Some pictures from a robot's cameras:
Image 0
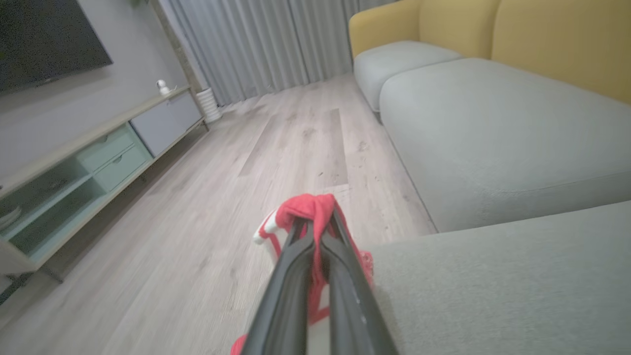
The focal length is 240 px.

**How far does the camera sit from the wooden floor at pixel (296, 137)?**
1.93 m.

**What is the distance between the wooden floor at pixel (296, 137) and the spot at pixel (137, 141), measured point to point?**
1.19 m.

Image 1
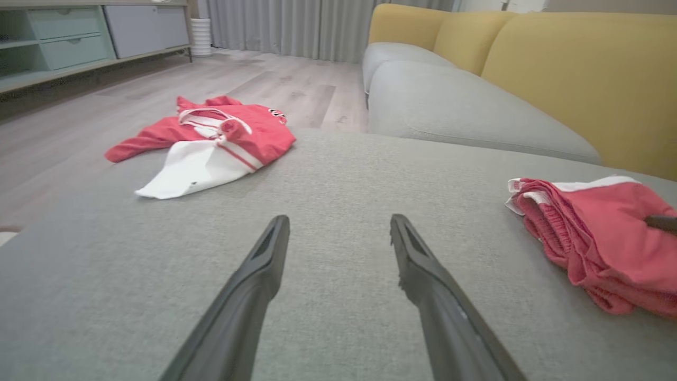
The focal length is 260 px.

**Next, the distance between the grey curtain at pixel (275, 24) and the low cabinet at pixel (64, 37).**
2.48 m.

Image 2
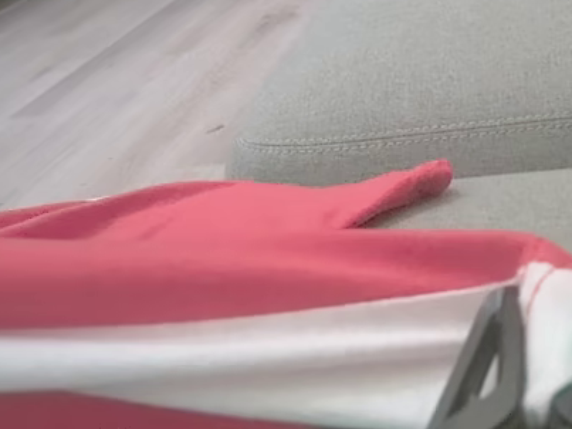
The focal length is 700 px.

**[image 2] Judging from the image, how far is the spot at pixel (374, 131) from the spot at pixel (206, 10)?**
1.90 m.

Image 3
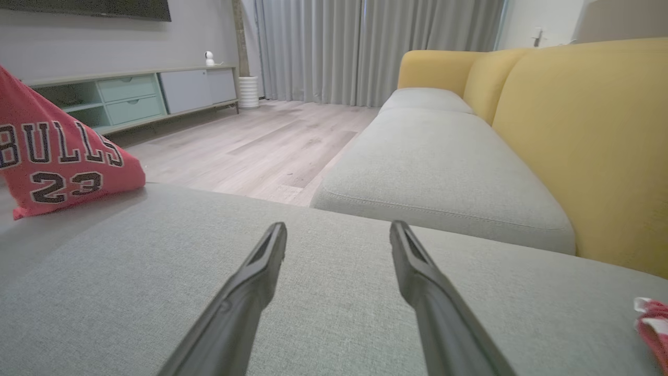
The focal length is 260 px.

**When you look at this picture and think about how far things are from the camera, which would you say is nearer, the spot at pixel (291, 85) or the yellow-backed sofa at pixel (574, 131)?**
The yellow-backed sofa at pixel (574, 131).

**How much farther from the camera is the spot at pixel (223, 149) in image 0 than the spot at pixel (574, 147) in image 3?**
1.54 m.

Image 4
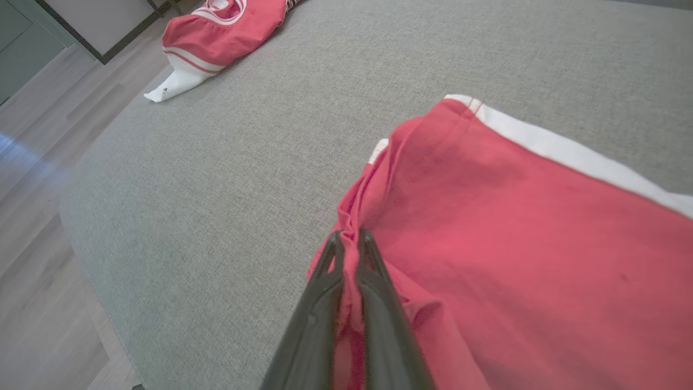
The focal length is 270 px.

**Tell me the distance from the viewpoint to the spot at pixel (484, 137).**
0.15 m.

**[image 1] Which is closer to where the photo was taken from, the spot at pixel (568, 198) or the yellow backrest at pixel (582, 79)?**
The spot at pixel (568, 198).

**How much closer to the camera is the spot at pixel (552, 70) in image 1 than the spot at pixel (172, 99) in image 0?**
1.29 m.

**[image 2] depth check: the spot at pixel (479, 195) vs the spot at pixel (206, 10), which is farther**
The spot at pixel (206, 10).

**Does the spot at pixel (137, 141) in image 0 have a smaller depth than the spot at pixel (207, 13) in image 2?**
Yes.

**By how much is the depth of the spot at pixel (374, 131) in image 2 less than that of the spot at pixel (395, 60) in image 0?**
1.08 m.

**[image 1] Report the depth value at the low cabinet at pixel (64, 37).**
1.35 m.

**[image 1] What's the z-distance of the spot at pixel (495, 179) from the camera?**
0.35 m.

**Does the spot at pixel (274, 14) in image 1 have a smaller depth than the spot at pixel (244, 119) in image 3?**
No.

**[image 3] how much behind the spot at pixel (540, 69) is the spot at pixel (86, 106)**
0.72 m.

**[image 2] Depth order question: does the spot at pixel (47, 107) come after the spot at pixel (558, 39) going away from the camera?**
Yes.

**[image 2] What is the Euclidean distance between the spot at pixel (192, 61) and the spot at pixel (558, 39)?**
1.49 m.

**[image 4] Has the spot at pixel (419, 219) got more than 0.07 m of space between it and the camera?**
Yes.

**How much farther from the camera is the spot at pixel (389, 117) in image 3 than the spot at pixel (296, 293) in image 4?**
1.02 m.

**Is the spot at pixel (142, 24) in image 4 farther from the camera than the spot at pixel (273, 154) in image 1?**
Yes.

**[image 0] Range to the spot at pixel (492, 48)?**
1.27 m.

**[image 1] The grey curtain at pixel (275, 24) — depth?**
3.28 m.

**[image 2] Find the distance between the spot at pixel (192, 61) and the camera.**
1.90 m.

